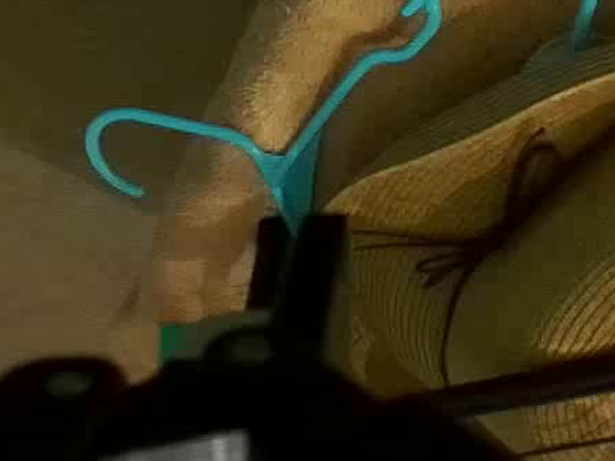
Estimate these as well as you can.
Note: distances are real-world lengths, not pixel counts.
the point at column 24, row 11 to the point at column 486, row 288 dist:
102.4cm
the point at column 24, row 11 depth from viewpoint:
133.7cm
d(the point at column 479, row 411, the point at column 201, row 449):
29.6cm
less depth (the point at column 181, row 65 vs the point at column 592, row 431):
the point at column 592, row 431
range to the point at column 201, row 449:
11.6cm
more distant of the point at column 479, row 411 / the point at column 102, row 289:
the point at column 102, row 289
